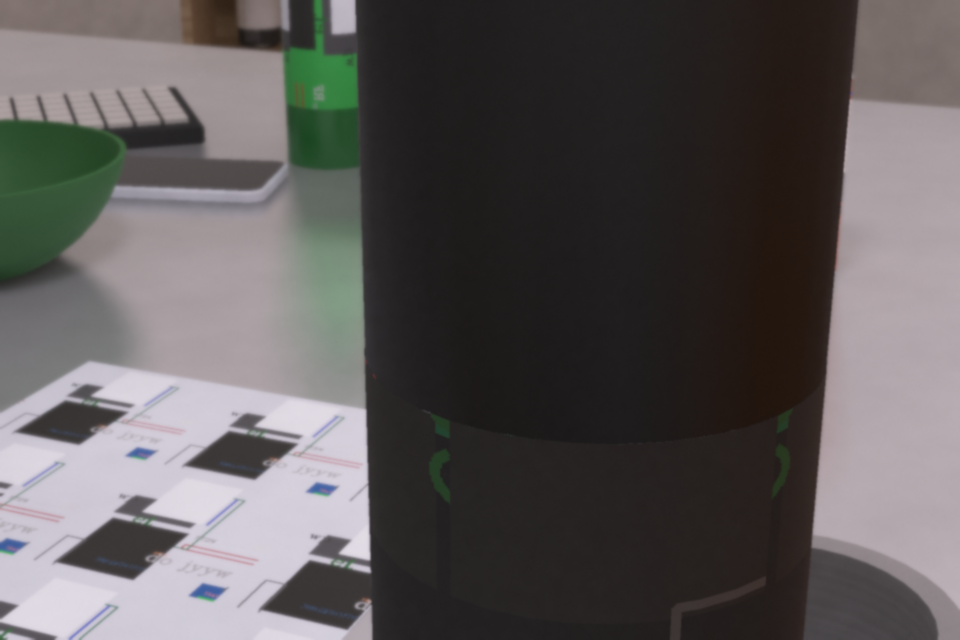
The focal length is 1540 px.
(1) From where this photo was taken, how far away is the phone near 198,179?
Solution: 949 millimeters
(2) How far apart, point to point, are the phone near 198,179 and the surface at 405,378?
Solution: 705 millimeters
(3) What is the direct line distance between the surface at 320,37 and the surface at 484,121?
Solution: 751 millimeters
(4) What is the distance between the camera and the surface at 539,6?
Solution: 232 millimeters
